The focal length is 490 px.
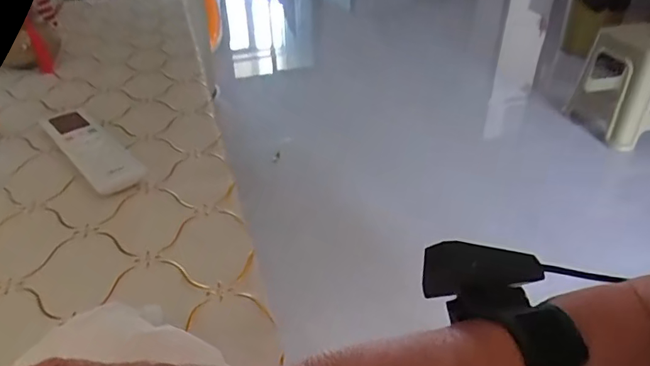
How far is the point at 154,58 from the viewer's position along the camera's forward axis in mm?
713

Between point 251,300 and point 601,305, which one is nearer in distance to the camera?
point 601,305

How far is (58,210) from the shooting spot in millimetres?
442

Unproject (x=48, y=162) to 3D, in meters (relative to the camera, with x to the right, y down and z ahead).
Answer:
(-0.282, -0.021, 0.495)

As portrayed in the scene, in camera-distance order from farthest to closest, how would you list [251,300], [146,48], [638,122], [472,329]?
1. [638,122]
2. [146,48]
3. [251,300]
4. [472,329]

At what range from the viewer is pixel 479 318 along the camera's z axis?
0.849ft

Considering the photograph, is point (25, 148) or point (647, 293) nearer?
point (647, 293)

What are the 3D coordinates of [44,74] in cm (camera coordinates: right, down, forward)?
(-39.9, -15.4, 69.0)

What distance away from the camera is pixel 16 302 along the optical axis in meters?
0.36

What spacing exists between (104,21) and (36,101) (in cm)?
30.1

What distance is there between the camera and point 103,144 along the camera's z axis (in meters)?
0.51

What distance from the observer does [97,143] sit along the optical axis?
0.51 meters

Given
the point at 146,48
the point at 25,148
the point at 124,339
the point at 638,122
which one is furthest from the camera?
the point at 638,122

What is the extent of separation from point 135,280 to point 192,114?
0.882 ft

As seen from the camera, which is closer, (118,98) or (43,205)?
(43,205)

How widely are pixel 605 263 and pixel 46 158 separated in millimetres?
1883

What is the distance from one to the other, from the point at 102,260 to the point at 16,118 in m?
0.30

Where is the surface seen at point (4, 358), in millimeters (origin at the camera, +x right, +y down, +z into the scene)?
(-209, 114, 317)

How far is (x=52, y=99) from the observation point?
62.8cm

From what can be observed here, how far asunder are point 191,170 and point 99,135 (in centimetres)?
11.9

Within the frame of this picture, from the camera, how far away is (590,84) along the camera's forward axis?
148.5cm

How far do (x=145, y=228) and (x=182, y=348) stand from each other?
0.516 feet

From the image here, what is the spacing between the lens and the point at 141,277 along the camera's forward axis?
1.244 feet
